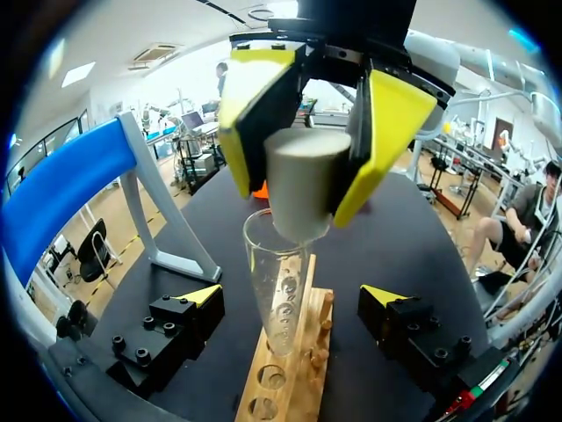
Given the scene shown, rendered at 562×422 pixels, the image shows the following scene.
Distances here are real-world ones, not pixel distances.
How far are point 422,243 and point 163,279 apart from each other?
51.2 centimetres

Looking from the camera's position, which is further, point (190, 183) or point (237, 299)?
point (190, 183)

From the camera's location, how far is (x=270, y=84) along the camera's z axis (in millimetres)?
64

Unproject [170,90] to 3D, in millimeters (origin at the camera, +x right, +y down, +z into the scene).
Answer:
(-2980, -3229, 3092)

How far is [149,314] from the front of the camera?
0.685ft

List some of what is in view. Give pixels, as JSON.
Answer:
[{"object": "stopper", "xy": [303, 186]}]

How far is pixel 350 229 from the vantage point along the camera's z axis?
36.5cm

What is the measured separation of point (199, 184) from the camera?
2.216 metres

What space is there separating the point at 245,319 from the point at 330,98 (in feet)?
16.664

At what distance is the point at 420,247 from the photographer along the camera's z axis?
1.023 feet

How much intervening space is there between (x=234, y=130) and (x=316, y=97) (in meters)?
5.101

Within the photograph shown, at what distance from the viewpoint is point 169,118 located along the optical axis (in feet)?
6.207

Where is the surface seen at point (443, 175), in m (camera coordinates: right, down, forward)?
(3.015, -0.878, 2.656)

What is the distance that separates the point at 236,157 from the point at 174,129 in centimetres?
326.5

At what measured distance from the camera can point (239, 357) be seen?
0.179 metres

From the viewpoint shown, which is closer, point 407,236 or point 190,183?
point 407,236

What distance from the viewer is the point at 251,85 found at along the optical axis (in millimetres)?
64

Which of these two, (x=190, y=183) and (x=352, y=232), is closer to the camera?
(x=352, y=232)
